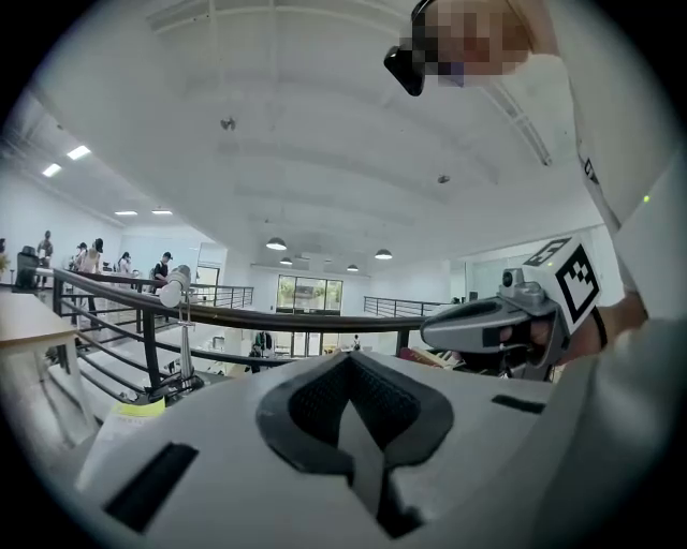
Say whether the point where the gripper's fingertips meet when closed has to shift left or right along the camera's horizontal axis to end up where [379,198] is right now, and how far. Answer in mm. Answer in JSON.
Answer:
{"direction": "right", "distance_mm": 902}

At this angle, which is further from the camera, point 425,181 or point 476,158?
point 425,181

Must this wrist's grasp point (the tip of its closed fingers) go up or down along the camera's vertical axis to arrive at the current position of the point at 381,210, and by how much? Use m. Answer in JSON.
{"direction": "up", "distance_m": 1.865}

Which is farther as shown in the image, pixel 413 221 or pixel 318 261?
pixel 318 261

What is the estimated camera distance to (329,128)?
2.181m

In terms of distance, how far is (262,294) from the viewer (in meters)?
6.932

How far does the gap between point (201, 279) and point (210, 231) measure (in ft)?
7.636

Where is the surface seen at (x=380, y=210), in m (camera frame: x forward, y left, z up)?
(4.469, -1.034, 1.812)

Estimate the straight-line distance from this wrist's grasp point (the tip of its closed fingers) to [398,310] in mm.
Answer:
6044

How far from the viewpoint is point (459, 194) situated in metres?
3.289

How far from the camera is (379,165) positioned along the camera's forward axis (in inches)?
116.50

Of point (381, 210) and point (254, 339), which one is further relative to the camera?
point (254, 339)

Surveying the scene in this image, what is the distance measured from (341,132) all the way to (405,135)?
1.089 metres

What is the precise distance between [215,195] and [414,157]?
4.265m

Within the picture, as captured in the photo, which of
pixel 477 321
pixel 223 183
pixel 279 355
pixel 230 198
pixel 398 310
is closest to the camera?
pixel 477 321

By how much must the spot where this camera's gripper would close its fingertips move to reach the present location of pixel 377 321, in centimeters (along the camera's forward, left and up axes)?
(71.7, -16.3, -20.1)

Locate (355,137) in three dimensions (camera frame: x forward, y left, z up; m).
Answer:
(2.364, -0.194, 2.384)

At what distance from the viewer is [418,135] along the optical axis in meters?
2.143

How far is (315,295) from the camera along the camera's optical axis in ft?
24.524

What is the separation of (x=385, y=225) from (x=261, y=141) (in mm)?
4180

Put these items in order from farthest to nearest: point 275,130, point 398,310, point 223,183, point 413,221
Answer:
point 398,310
point 413,221
point 223,183
point 275,130

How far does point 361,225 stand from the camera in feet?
17.470

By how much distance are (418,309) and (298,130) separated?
17.656 ft

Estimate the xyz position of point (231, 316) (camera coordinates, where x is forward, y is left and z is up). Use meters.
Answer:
(0.627, 0.506, -0.196)

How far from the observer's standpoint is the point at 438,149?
7.596 ft

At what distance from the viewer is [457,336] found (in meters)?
0.139

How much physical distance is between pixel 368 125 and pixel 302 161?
4.896ft
